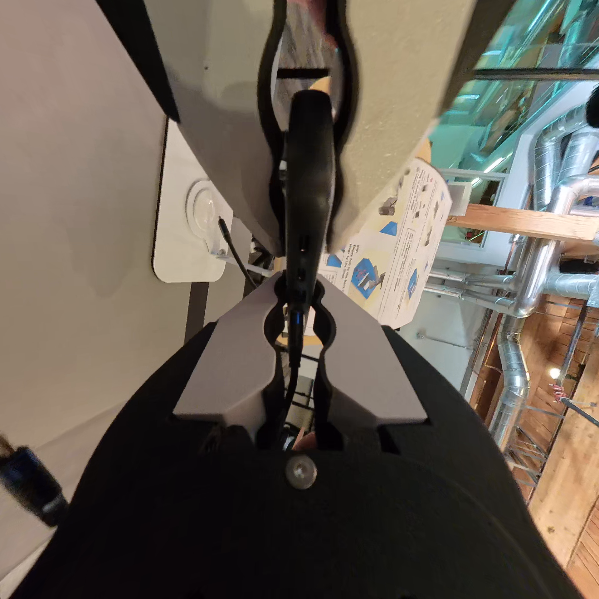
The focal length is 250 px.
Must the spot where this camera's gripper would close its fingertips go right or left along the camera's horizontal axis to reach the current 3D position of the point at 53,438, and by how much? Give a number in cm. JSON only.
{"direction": "left", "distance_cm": 25.3}

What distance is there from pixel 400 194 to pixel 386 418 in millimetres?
395

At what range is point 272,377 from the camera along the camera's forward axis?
0.239 feet

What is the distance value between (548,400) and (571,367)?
526mm

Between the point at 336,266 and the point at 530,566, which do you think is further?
the point at 336,266

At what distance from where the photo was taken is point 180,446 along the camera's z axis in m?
0.057

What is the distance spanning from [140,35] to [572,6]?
6.100 m

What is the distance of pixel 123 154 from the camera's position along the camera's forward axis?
0.262 meters

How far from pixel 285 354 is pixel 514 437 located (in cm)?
353.5

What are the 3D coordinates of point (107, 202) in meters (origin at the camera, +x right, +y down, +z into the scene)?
(-0.197, -0.100, 0.257)

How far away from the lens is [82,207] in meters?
0.237

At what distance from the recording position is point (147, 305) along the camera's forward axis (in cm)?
33.3

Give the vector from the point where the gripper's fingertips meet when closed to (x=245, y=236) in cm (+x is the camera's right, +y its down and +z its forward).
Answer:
(-11.6, -12.0, 39.0)

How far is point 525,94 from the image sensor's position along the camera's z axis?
3.753 meters

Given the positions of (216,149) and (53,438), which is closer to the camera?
(216,149)

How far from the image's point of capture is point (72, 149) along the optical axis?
0.724 feet

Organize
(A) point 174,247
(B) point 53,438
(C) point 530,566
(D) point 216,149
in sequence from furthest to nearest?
(A) point 174,247
(B) point 53,438
(D) point 216,149
(C) point 530,566

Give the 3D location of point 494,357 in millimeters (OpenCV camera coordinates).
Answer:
(2680, 795, 3452)

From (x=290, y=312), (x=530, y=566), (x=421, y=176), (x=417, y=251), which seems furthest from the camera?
(x=417, y=251)

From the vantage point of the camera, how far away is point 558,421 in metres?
2.945

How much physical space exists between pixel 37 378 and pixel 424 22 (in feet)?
1.147

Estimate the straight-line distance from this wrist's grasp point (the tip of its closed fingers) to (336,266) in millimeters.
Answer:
225

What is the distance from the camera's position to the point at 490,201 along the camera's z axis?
4124 mm

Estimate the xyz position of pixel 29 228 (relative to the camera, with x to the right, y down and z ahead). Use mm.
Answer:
(-219, -58, 204)

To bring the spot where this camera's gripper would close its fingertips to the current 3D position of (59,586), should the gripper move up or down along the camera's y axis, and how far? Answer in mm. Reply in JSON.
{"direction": "down", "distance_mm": 57}

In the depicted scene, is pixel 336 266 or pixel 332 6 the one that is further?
pixel 336 266

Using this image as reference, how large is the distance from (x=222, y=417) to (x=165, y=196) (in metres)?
0.337
